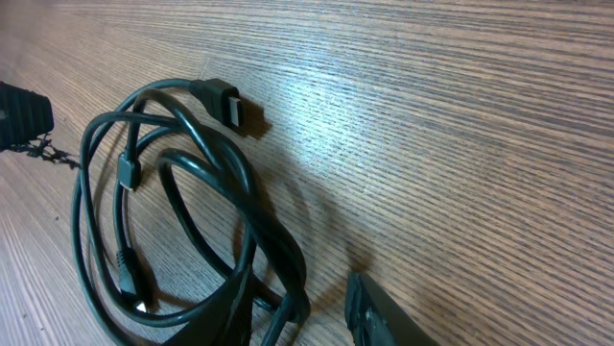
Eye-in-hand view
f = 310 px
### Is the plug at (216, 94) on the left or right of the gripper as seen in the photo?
For the plug at (216, 94), it's left.

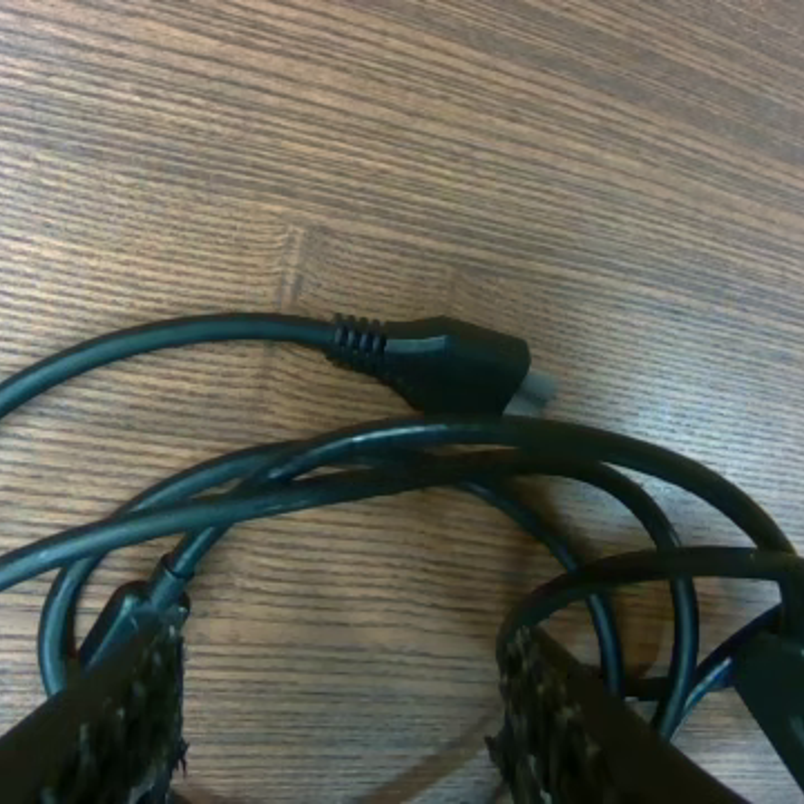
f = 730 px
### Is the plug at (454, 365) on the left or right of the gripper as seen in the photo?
For the plug at (454, 365), it's right.

